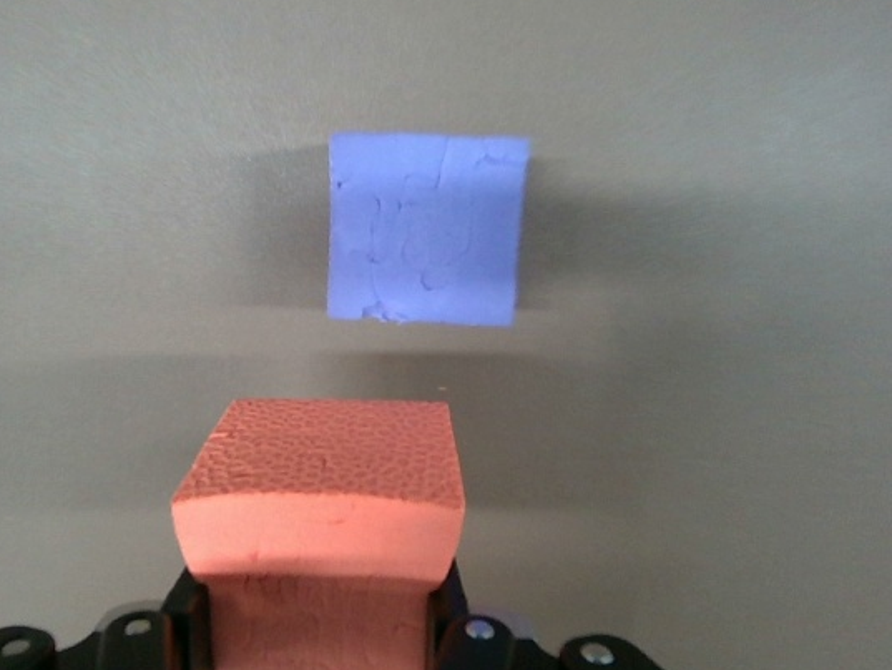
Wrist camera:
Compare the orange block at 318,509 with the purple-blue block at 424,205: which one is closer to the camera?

The orange block

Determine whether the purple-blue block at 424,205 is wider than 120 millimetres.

No

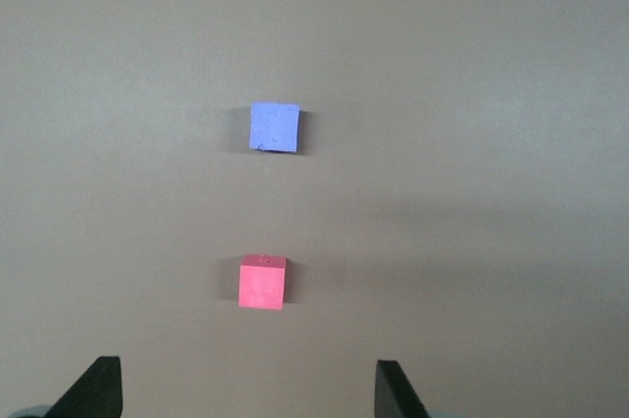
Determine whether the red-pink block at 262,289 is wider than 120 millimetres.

No

